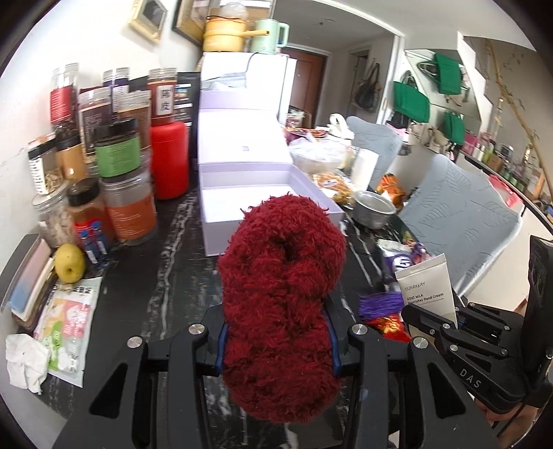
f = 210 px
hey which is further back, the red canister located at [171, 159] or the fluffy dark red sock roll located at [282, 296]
the red canister
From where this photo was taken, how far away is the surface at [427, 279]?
14.4 cm
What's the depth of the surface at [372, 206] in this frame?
45.1 cm
